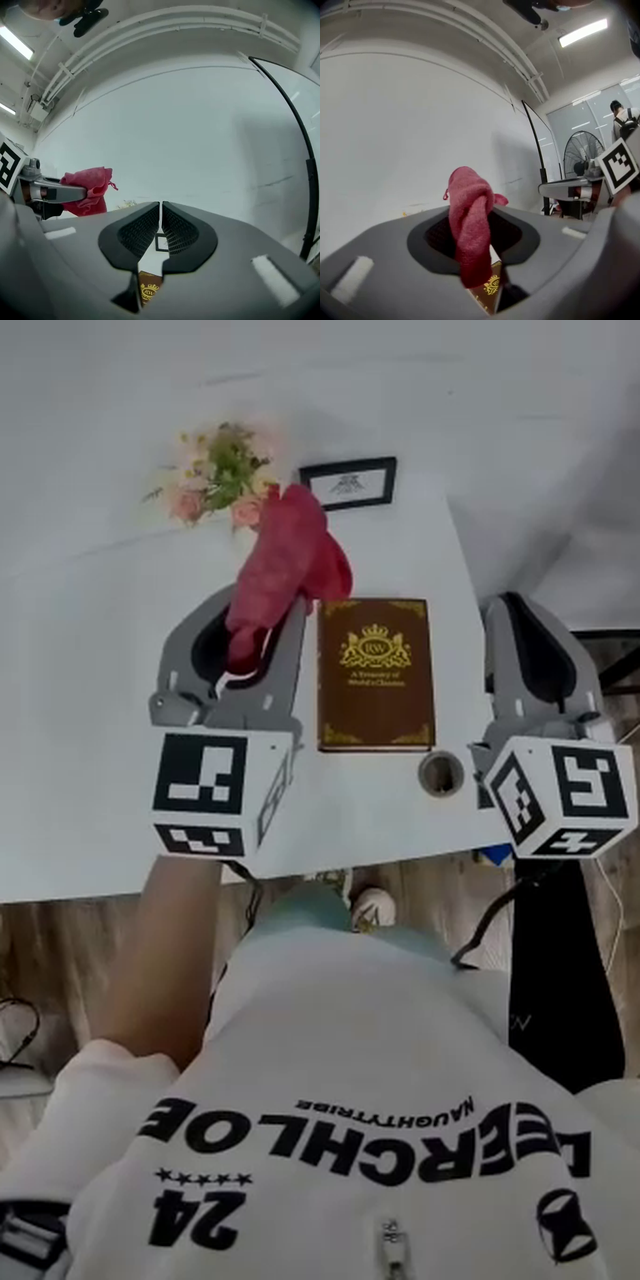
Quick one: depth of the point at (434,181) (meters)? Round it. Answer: 0.40 meters
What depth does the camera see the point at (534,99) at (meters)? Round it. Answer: 2.30 meters
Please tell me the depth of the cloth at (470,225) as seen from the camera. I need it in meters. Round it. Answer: 0.07 meters
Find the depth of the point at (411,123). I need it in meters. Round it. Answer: 0.37 meters
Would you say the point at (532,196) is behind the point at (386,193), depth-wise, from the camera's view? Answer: Yes
